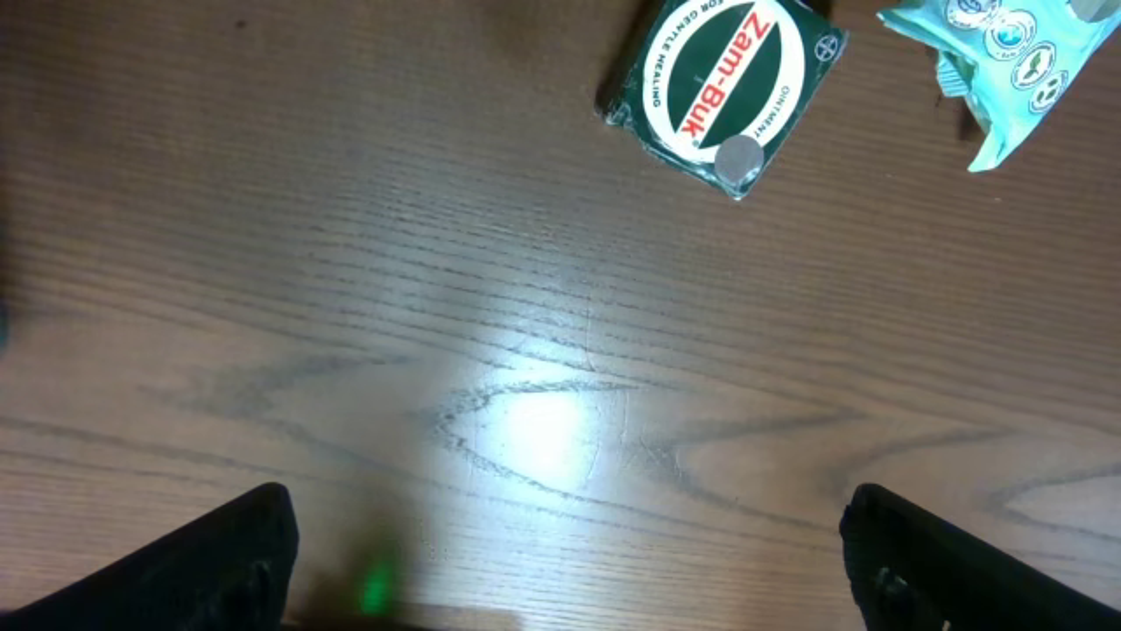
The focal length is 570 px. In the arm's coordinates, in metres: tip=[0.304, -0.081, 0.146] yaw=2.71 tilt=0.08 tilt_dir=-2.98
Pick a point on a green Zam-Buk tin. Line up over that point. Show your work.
Green Zam-Buk tin: at (713, 88)
Going straight down, the gripper lands at: (540, 245)
Gap right in the picture ≈ 0.059 m
Gap up in the picture ≈ 0.063 m
Picture right, in the arm's axes = (cos(yaw), sin(yaw)) = (cos(2.71), sin(2.71)) = (-0.908, 0.418)
Picture up, in the arm's axes = (-sin(yaw), cos(yaw)) = (-0.418, -0.908)
Move = gap right × picture right + gap up × picture up = 0.059 × (-0.908, 0.418) + 0.063 × (-0.418, -0.908) = (-0.080, -0.033) m
Target = tip + move = (0.304, -0.081) + (-0.080, -0.033) = (0.224, -0.114) m
Distance to move = √((-0.080)² + (-0.033)²) = 0.087 m
Lined up to begin with (within 0.02 m)? 0.087 ≥ 0.02, so no
